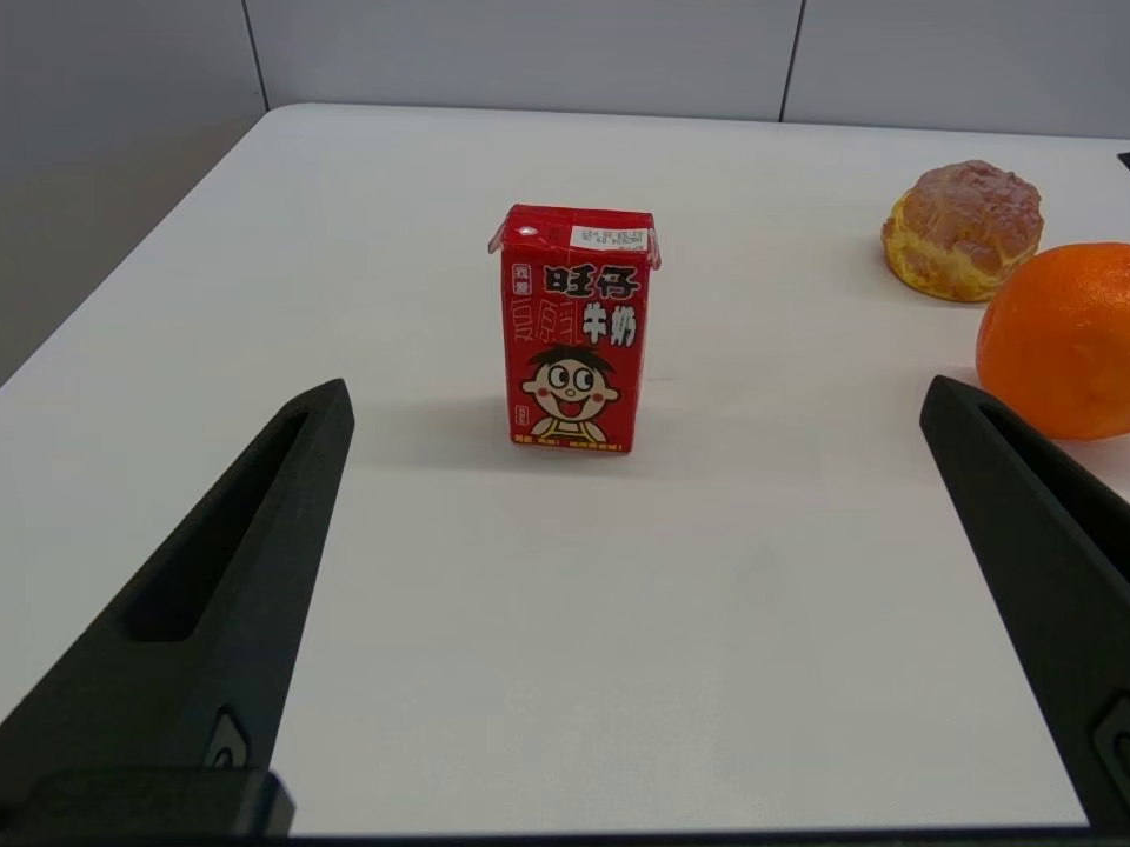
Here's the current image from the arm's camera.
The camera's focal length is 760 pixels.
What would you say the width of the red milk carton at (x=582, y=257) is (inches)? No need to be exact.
2
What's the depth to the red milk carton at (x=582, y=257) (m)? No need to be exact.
0.24
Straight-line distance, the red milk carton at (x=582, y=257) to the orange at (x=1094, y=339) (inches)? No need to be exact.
7
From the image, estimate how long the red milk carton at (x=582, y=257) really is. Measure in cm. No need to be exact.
9
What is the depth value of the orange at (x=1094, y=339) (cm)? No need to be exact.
27
